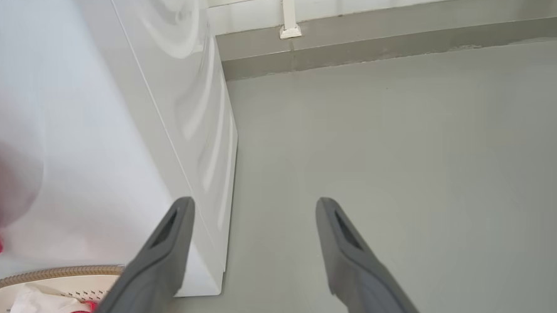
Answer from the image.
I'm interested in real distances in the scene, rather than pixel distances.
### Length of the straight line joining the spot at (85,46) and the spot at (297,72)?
86.0 centimeters

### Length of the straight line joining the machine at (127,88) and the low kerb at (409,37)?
96.8 centimeters

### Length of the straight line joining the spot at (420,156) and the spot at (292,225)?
31.1 centimeters

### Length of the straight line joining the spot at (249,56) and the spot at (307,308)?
76.5 centimeters

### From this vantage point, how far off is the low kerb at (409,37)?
99.4 centimeters

